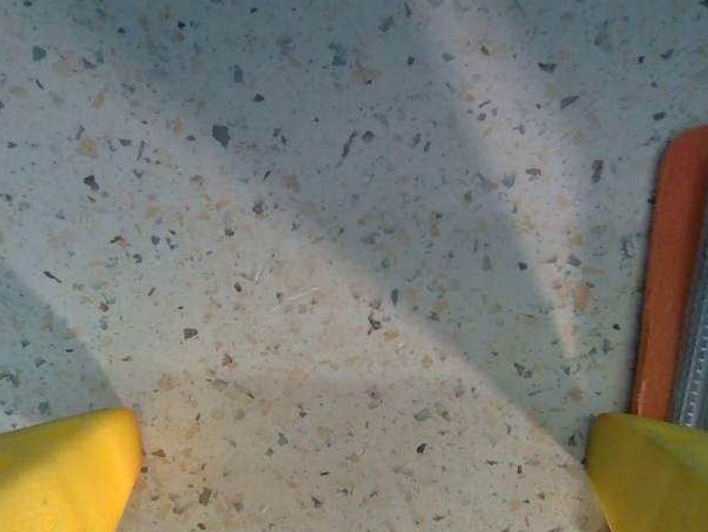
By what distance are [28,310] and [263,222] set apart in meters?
0.05

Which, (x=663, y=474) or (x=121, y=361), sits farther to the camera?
(x=121, y=361)

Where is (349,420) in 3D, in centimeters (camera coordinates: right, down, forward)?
(-0.1, 3.2, 9.3)

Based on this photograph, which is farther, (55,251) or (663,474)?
(55,251)

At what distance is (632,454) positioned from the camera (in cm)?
7.9

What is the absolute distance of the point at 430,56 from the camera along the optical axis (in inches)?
3.39

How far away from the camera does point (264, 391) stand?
93 millimetres

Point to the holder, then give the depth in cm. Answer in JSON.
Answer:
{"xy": [671, 280], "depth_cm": 8.6}

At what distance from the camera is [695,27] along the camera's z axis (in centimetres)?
8.4

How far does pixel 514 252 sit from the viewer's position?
8.9 cm

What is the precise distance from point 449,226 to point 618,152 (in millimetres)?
35

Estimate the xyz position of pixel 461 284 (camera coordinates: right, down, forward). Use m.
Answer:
(0.021, 0.004, 0.090)

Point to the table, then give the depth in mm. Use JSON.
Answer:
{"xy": [275, 222], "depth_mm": 90}

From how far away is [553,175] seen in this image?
8.7 cm

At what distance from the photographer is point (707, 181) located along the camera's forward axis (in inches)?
3.32

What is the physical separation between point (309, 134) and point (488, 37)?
1.51 inches

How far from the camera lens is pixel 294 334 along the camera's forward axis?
0.300 ft

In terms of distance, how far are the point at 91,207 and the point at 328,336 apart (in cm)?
5.4
